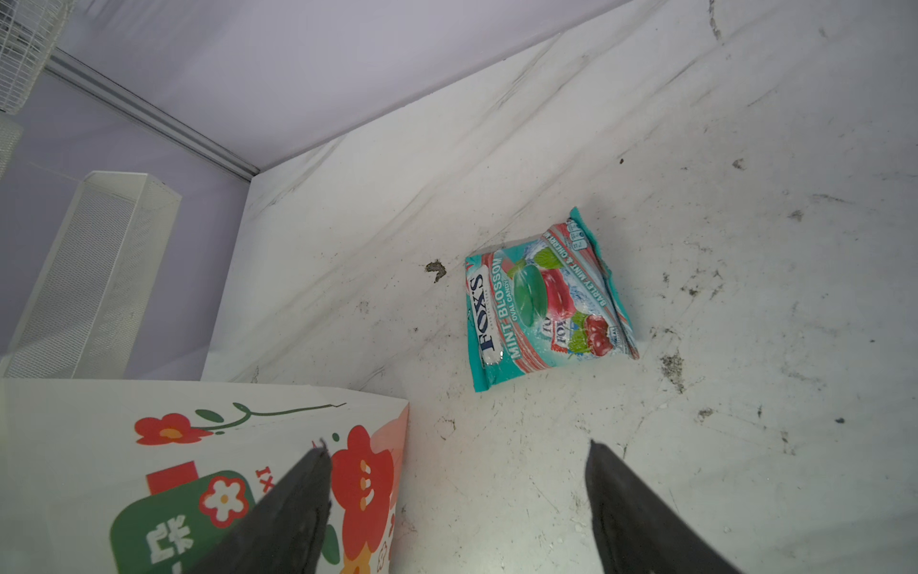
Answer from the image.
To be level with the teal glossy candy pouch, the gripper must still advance 173 millimeters.
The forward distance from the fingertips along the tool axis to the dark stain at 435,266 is 305 millimeters.
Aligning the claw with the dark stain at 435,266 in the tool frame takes 19 millimeters to the left and 82 millimeters down.
